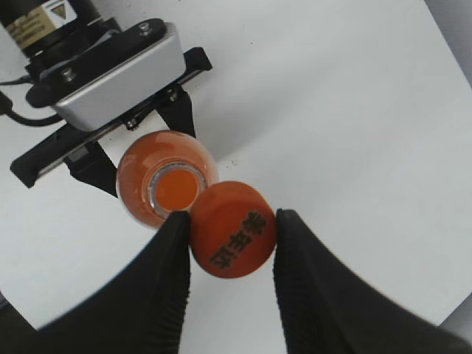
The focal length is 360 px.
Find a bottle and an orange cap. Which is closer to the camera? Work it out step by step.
Bottle: at (169, 184), depth ≈ 16.8 cm
Orange cap: at (233, 236), depth ≈ 11.3 cm
Comparison: 11.3 < 16.8
Answer: orange cap
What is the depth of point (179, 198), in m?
0.17
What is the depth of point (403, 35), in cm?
45.2
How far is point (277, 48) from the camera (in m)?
0.41
